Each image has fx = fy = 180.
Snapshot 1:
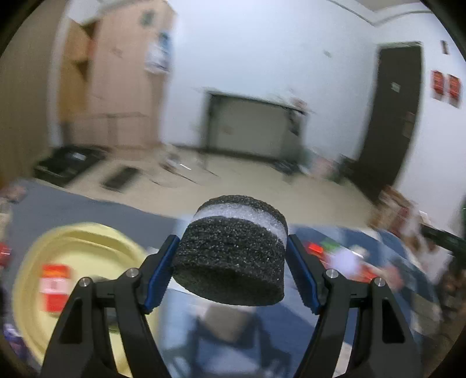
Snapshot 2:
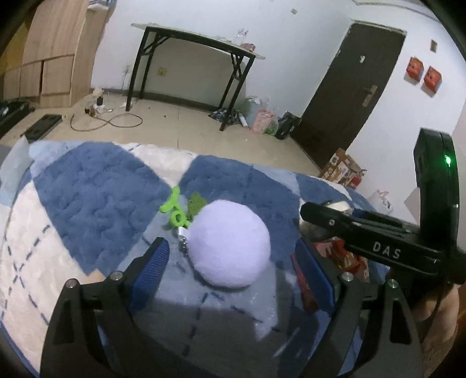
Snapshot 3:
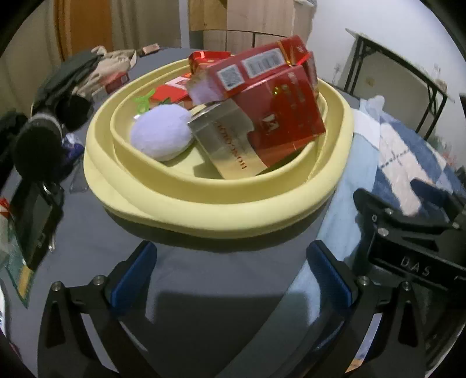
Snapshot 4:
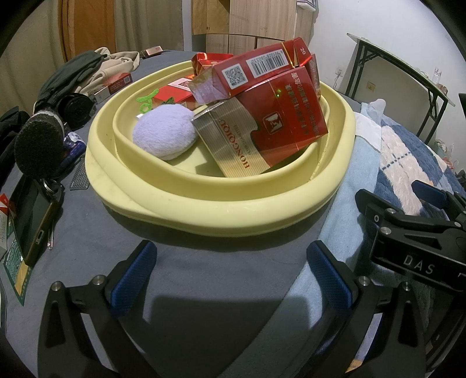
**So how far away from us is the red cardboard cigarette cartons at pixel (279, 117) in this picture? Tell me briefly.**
Approximately 0.4 ft.

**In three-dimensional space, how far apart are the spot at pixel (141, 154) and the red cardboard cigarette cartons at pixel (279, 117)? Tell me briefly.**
My estimate is 0.4 ft.

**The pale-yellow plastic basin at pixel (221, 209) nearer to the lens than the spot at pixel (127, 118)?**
yes

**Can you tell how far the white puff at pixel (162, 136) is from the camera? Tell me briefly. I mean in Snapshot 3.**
0.5 ft or so.

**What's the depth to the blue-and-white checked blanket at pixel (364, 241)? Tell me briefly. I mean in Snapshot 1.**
The camera is 1.2 ft from the blue-and-white checked blanket at pixel (364, 241).

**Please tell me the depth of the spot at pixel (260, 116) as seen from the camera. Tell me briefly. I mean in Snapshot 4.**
0.4 ft, roughly.

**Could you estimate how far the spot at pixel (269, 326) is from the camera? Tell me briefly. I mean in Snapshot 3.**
Roughly 0.3 ft from the viewpoint.

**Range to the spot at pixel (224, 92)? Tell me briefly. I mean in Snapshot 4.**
Looks like 0.4 ft.

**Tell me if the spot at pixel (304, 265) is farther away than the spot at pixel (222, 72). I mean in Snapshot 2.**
no

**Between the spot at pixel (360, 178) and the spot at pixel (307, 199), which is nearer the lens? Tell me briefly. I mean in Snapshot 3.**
the spot at pixel (307, 199)

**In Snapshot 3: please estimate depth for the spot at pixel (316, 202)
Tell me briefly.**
Approximately 0.4 ft.

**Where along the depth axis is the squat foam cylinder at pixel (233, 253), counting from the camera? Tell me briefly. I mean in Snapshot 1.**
Approximately 0.3 ft.

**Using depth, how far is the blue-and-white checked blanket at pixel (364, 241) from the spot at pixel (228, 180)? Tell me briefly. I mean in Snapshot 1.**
About 4.5 ft.

